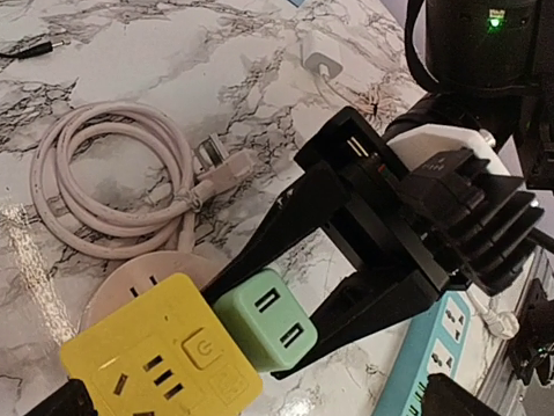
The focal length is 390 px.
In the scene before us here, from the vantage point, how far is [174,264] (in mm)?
209

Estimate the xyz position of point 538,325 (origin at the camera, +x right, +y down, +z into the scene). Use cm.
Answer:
(36.8, 16.3, 45.0)

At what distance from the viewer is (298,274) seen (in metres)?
0.290

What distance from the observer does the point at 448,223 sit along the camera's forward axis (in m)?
0.088

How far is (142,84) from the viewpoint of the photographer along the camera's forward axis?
0.278m

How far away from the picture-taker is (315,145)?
17.8 centimetres

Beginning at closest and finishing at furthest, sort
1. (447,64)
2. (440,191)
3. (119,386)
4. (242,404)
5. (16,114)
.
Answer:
1. (440,191)
2. (119,386)
3. (242,404)
4. (447,64)
5. (16,114)

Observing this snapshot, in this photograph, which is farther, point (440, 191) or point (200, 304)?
point (200, 304)

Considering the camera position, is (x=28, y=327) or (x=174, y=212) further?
(x=174, y=212)

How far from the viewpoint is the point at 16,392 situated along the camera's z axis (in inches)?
6.15

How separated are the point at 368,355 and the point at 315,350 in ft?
0.519

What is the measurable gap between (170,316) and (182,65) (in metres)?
0.239

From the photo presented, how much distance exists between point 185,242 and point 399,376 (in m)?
0.204

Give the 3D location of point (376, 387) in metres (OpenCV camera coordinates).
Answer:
(0.082, 0.144, 0.287)

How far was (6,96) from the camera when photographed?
0.211 metres

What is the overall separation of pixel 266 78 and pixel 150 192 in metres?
0.176

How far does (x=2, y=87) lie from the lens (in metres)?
0.211

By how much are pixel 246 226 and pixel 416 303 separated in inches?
5.92

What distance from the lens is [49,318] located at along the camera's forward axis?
0.598 feet

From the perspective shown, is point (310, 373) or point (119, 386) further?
point (310, 373)

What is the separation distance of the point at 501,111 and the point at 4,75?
1.035ft

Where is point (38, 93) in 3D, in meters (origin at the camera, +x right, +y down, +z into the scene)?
(-0.163, -0.079, 0.226)

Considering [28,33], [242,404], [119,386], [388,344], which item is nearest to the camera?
[119,386]
